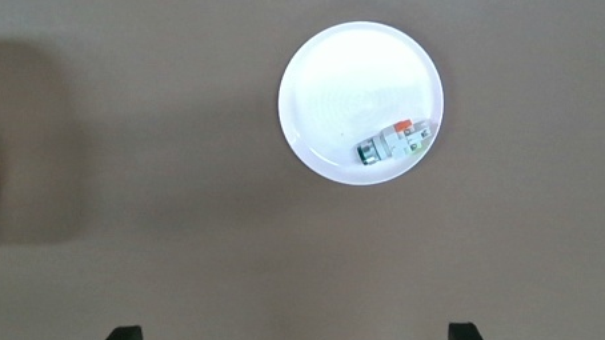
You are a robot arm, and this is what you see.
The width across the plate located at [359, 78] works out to 18.5 centimeters.
